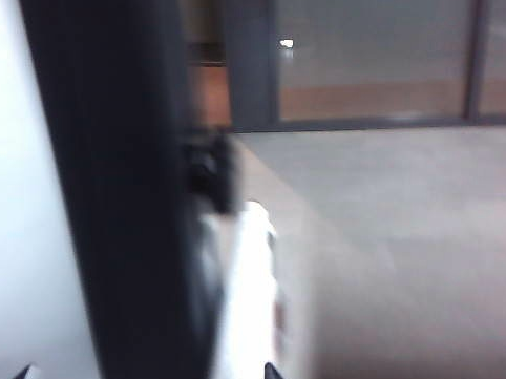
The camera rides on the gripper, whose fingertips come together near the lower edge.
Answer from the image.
From the fingertips, the distance to the blurred pen at pixel (245, 312) comes to 5.2 centimetres.
